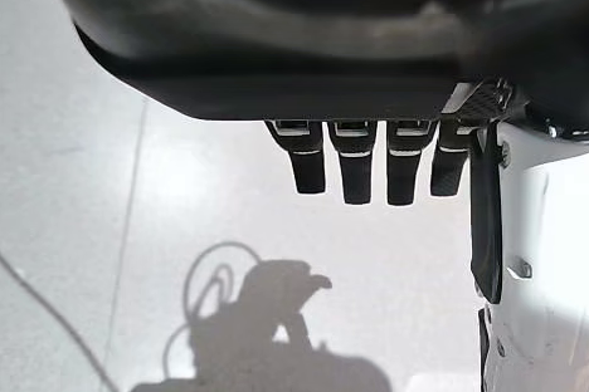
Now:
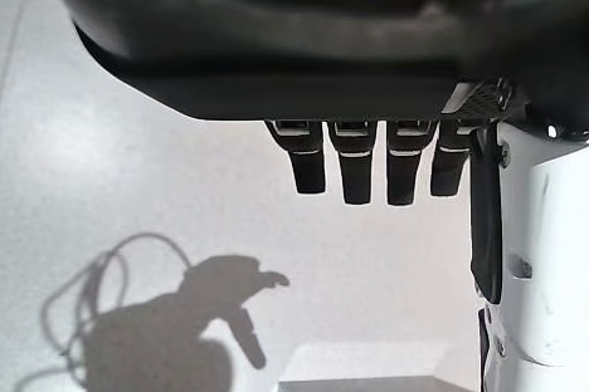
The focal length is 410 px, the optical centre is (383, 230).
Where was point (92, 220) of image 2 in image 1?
[221, 253]
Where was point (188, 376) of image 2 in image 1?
out of view
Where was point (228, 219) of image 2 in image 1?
[339, 247]
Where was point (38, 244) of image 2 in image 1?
[177, 277]
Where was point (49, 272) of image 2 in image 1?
[187, 303]
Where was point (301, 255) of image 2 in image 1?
[409, 281]
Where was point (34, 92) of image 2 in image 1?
[169, 137]
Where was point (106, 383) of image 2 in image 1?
out of view
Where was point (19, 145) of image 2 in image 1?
[158, 186]
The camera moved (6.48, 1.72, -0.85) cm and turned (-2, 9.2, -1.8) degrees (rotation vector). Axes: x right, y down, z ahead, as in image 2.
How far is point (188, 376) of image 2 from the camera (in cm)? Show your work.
In image 1: out of view, so can't triangulate
Estimated depth: about 53.3 cm
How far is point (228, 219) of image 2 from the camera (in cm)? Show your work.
In image 1: (339, 247)
Lens distortion: small
Without the rotation = (339, 247) rotated by (2, -9.2, 1.8) degrees = (270, 230)
Shift in x = 270 - 228 = 42 px
Pixels from centre = 270 - 383 = -113 px
Depth = (focal length * move right - pixels from centre * move ahead) / shift = (410 * 6.48 - (-113) * (-0.85)) / 42 = (2656.8 - 96.05) / 42 = 2560.75 / 42 = 61.0 cm
